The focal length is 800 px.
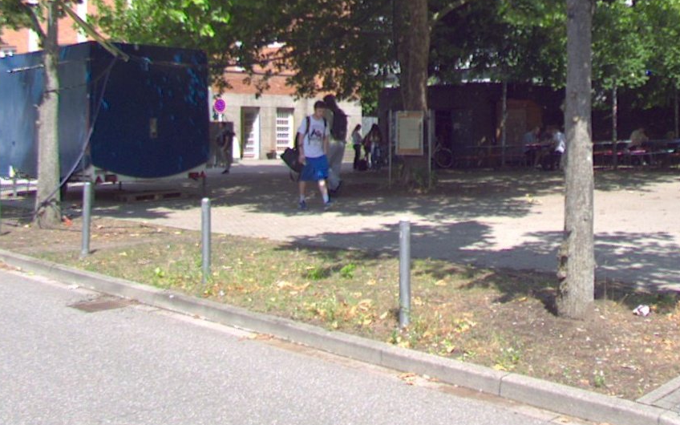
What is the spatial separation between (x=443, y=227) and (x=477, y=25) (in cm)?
1666

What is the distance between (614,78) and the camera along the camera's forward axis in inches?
828

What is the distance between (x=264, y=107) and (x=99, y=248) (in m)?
28.8

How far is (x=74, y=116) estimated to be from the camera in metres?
15.7

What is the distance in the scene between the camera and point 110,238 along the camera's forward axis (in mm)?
11267

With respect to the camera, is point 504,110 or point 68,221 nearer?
point 68,221

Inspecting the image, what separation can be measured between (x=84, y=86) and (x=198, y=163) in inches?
105

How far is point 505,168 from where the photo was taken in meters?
23.7

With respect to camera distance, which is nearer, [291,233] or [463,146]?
[291,233]

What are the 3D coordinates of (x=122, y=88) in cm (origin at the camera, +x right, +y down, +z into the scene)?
(-407, -231, 1574)

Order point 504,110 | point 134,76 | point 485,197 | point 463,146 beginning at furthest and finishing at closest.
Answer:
1. point 463,146
2. point 504,110
3. point 134,76
4. point 485,197

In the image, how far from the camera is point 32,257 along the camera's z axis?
991 centimetres

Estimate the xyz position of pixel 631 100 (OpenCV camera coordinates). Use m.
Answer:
(10.74, -3.93, 28.17)

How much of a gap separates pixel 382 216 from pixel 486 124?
17.8m

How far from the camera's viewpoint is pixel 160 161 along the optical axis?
16.3m

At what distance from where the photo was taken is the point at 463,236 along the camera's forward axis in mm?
9703

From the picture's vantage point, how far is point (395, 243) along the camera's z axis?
31.2 ft

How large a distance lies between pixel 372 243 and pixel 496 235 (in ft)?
5.09

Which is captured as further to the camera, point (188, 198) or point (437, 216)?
point (188, 198)

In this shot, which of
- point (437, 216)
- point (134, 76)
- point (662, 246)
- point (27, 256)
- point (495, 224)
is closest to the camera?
point (662, 246)

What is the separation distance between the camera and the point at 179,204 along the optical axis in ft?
50.3

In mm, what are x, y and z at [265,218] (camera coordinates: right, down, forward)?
(-1090, 71, 12470)

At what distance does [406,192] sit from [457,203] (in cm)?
268
